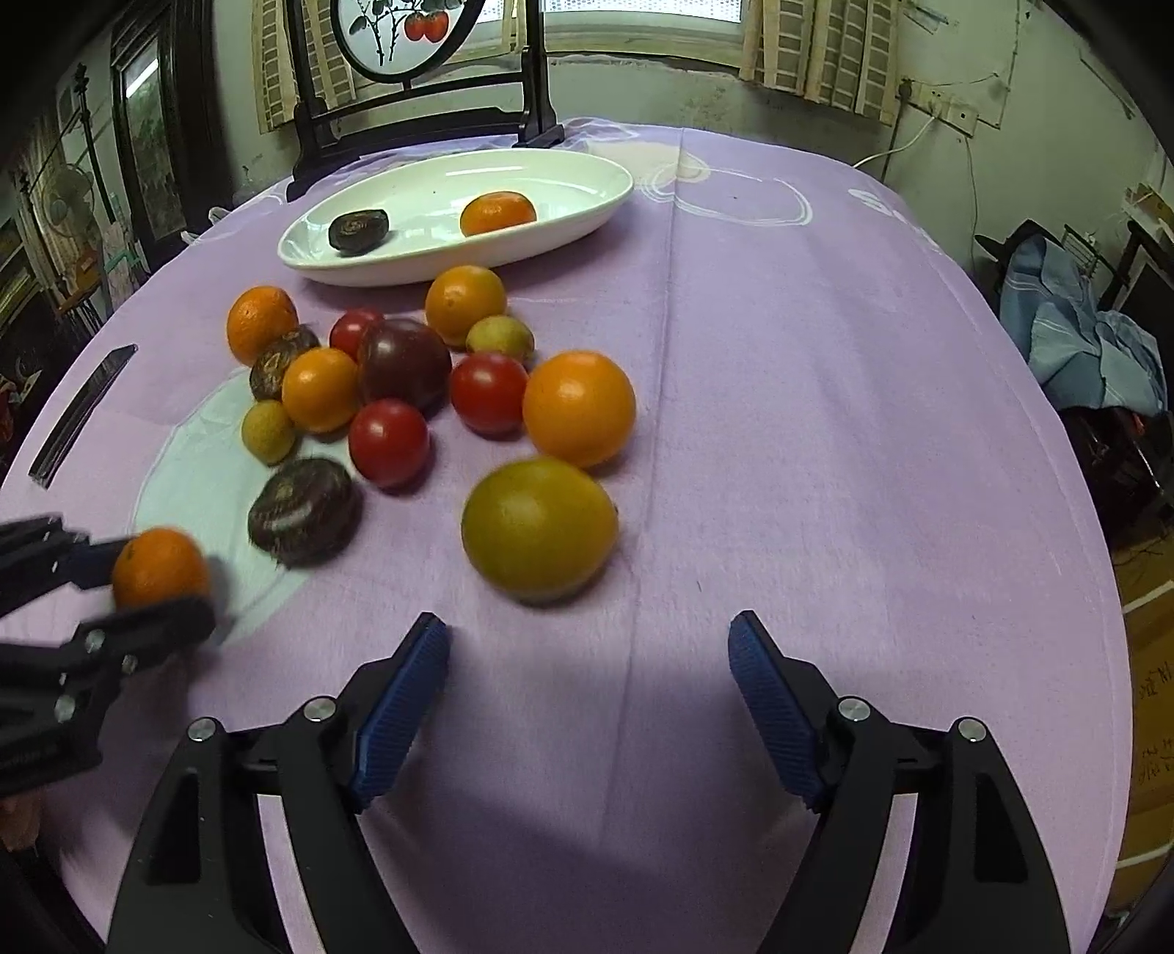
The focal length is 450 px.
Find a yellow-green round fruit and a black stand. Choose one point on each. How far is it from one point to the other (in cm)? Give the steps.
Yellow-green round fruit: pixel (540, 528), depth ≈ 10.7 cm
Black stand: pixel (536, 124), depth ≈ 37.8 cm
Offset in the image plane ≈ 43.3 cm
Depth offset = 37.8 - 10.7 = 27.1 cm
Total distance = √(offset in the image plane² + depth offset²) = √(43.3² + 27.1²) = 51.1 cm
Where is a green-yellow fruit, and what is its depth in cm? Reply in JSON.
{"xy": [499, 332], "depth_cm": 16.6}
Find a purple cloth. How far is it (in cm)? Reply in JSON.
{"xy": [845, 459], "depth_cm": 15.2}
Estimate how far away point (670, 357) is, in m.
0.186
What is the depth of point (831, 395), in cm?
17.1
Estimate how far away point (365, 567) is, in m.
0.132
